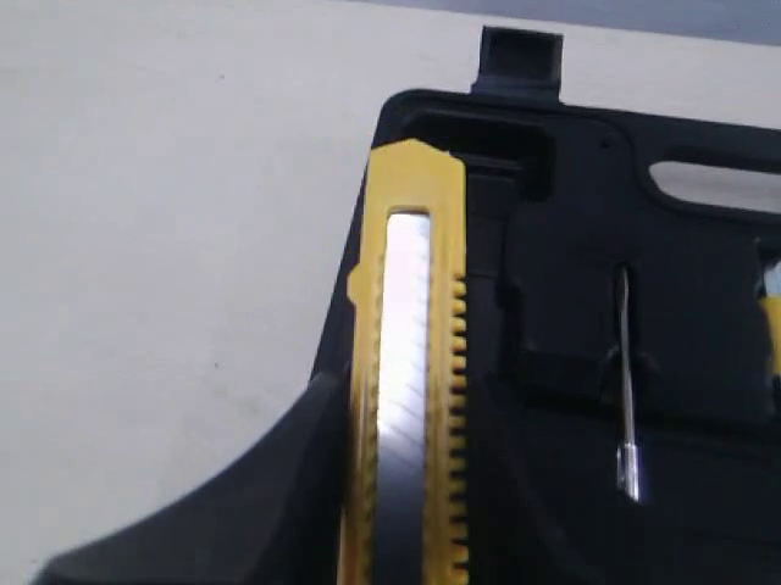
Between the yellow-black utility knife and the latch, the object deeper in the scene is the latch.
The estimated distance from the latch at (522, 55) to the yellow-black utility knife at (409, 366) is 6 inches.
